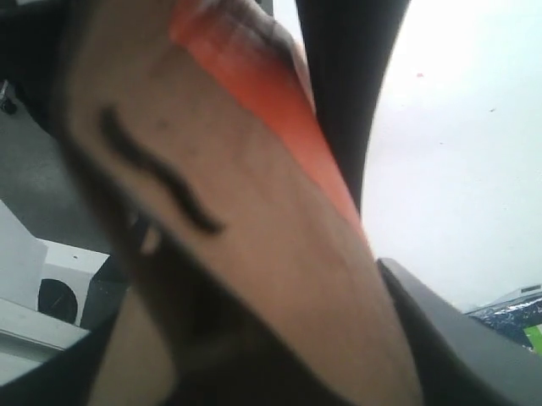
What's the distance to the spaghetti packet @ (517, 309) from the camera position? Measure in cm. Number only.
30.7
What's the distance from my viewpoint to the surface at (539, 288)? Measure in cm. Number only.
31.2
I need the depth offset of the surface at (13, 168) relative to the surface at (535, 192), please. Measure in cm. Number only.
101.6
